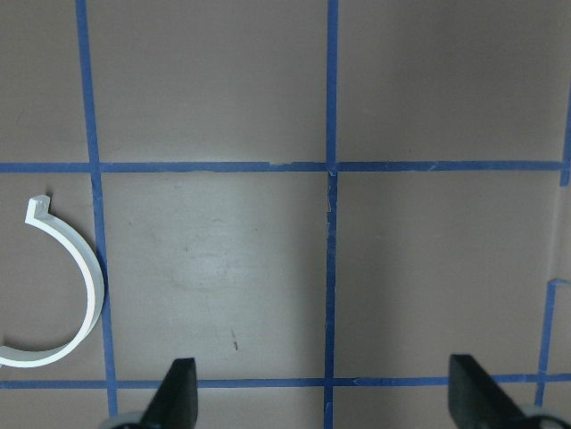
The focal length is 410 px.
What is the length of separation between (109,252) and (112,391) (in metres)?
0.16

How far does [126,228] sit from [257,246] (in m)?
0.14

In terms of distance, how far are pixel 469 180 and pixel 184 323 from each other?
335 mm

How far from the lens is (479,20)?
0.40 meters

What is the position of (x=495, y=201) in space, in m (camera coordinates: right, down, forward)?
(0.215, -0.015, 0.428)

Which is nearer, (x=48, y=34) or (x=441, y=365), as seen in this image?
(x=48, y=34)

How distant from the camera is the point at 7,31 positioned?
39.3cm

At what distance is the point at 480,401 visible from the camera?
0.12 m

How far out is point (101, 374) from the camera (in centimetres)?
45.5

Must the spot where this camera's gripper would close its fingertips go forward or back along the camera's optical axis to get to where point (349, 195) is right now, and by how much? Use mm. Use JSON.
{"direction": "forward", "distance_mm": 265}

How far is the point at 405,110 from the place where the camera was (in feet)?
1.35

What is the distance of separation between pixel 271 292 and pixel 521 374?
0.973 ft

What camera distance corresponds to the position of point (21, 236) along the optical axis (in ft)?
1.40

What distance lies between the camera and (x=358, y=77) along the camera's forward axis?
1.329 feet

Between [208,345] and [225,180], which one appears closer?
[225,180]

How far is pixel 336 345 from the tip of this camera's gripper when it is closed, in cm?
30.8

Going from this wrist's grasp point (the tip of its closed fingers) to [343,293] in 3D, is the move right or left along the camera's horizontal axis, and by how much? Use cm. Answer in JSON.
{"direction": "right", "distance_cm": 4.7}

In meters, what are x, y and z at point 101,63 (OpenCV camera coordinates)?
(-0.180, -0.147, 0.399)

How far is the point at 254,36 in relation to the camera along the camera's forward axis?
0.40 meters

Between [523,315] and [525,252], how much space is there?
0.234 feet

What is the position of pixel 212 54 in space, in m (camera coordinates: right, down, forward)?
(-0.072, -0.156, 0.399)

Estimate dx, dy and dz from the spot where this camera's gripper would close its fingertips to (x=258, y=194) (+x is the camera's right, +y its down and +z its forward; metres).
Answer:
(-0.043, -0.080, 0.263)

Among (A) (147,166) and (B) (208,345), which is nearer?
(A) (147,166)

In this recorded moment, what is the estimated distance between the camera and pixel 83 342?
448mm

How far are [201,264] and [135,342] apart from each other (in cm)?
11.5
